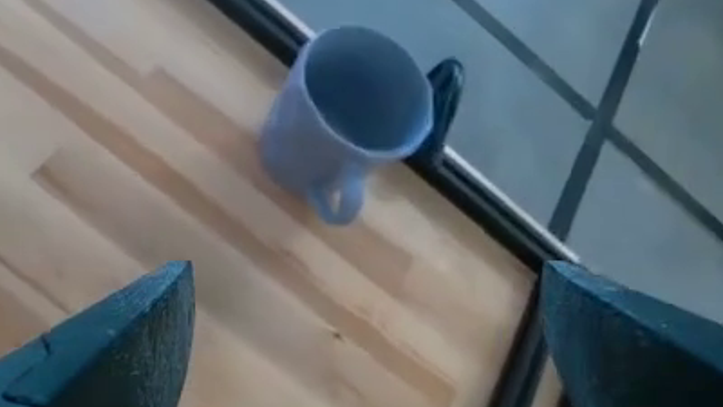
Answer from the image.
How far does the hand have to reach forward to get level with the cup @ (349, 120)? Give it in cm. About 29.8 centimetres.
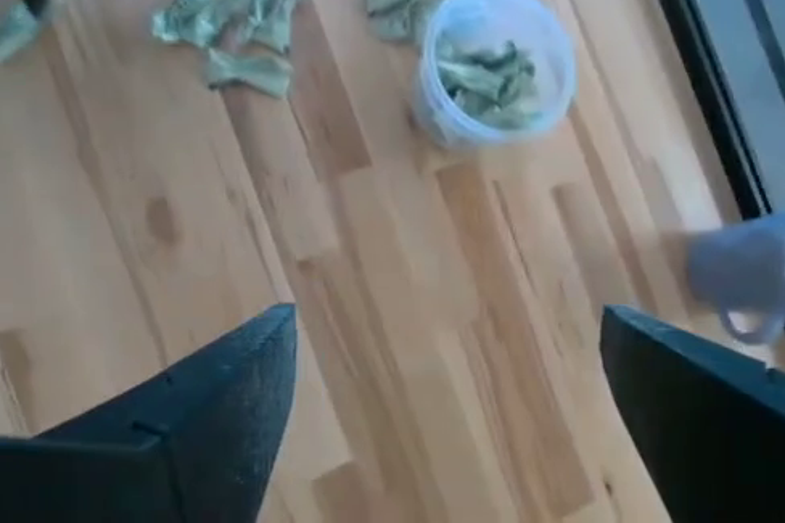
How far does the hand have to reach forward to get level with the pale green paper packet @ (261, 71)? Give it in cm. About 30.1 centimetres.
